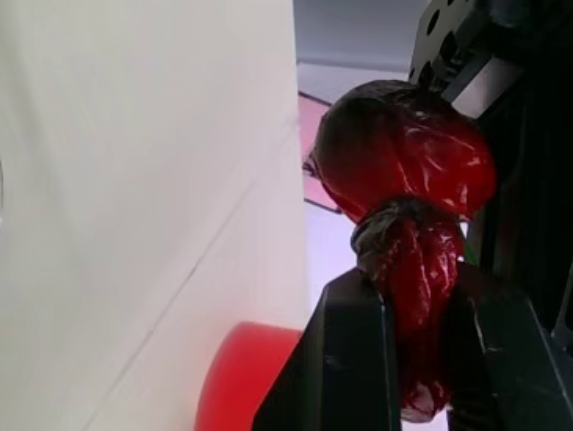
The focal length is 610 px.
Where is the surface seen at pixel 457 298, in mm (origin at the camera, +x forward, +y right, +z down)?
(80, 23, 11)

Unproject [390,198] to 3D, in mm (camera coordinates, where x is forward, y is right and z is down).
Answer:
(97, 17, -3)

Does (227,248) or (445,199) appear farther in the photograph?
(227,248)

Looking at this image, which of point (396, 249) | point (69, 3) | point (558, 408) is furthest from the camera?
point (69, 3)

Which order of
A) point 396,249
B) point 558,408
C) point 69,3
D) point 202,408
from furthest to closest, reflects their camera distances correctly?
point 202,408 → point 69,3 → point 396,249 → point 558,408

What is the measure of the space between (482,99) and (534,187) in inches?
1.08

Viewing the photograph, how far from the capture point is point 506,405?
0.060 meters

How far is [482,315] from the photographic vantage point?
0.237 ft

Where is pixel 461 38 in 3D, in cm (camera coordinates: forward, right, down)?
(11.1, 3.2, -3.3)

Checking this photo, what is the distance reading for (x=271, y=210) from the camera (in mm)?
627

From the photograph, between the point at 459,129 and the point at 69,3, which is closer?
the point at 459,129

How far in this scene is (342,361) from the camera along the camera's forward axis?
6.7cm

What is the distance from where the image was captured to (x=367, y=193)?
0.337ft

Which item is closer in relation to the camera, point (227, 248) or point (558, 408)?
point (558, 408)

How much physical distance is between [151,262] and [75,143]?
0.115 m

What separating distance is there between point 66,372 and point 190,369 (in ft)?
0.534

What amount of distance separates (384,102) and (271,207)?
1.715 ft

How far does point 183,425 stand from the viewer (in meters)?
0.495

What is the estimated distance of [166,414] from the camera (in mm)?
465

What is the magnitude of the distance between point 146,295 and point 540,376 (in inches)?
14.61

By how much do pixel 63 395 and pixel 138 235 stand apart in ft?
0.339

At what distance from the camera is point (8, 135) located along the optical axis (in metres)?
0.278

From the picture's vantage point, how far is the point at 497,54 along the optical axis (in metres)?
0.110
